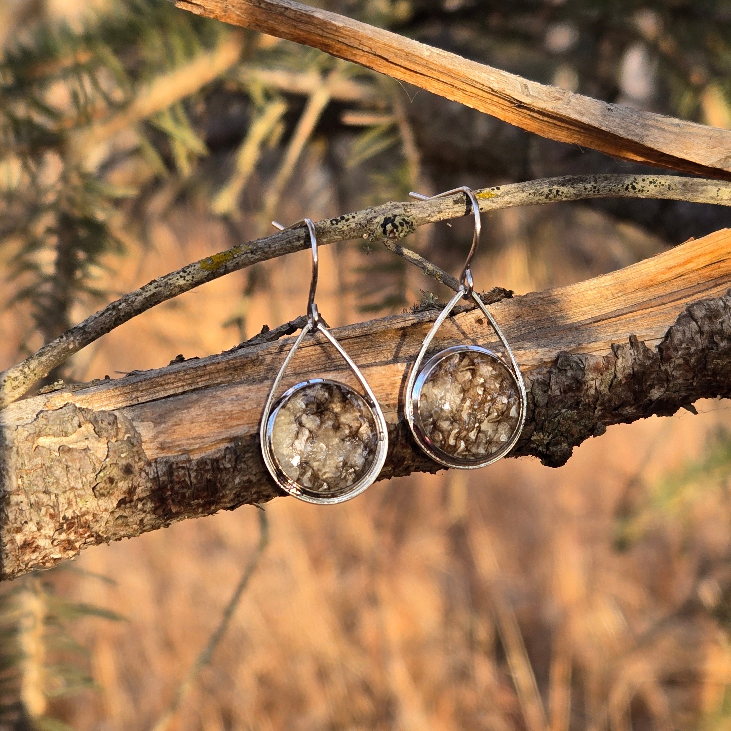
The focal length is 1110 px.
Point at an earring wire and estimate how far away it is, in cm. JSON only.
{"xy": [316, 268], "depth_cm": 15.6}
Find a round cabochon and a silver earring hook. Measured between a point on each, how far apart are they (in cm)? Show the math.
Round cabochon: pixel (466, 406), depth ≈ 16.0 cm
Silver earring hook: pixel (476, 235), depth ≈ 16.1 cm
Gap in the image plane ≈ 2.5 cm
Depth gap = 16.1 - 16.0 = 0.1 cm
Total distance = sqrt(gap in the image plane^2 + depth gap^2) = sqrt(2.5^2 + 0.1^2) = 2.5 cm
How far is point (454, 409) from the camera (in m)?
0.16
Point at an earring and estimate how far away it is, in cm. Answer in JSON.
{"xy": [322, 425], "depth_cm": 15.7}
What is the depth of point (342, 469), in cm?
15.7
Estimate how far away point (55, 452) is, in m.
0.15
